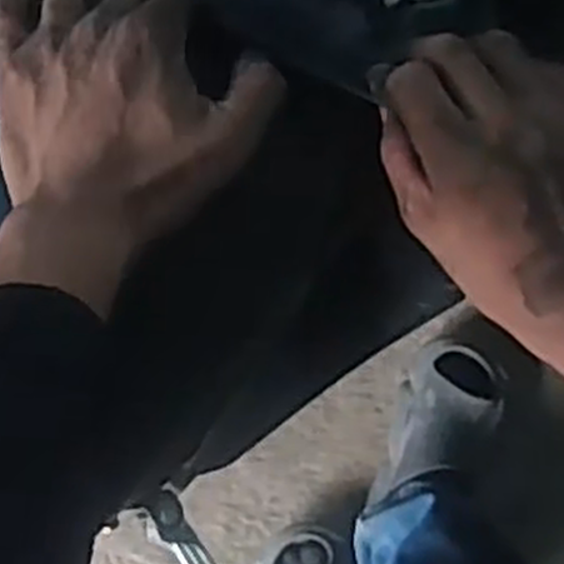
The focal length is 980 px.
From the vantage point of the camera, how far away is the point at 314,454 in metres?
1.18

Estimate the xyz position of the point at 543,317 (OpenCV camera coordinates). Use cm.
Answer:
(9.9, 1.2, 40.1)

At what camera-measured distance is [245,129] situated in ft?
1.28

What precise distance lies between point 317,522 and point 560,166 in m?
0.86

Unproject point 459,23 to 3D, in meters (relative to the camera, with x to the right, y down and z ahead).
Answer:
(0.079, -0.117, 0.446)

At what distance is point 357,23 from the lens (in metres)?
0.45

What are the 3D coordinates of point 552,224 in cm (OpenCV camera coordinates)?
(10.1, -2.3, 39.1)

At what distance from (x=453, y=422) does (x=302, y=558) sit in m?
0.23

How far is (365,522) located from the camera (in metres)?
1.14

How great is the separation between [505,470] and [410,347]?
163mm

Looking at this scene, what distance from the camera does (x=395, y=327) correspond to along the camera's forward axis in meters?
0.89

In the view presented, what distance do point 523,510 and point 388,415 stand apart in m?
0.17

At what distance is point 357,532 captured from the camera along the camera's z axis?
3.744 feet

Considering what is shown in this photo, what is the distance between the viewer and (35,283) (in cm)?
32.9

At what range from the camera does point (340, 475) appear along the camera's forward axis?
1.19 m

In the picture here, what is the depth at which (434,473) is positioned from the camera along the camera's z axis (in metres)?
1.14
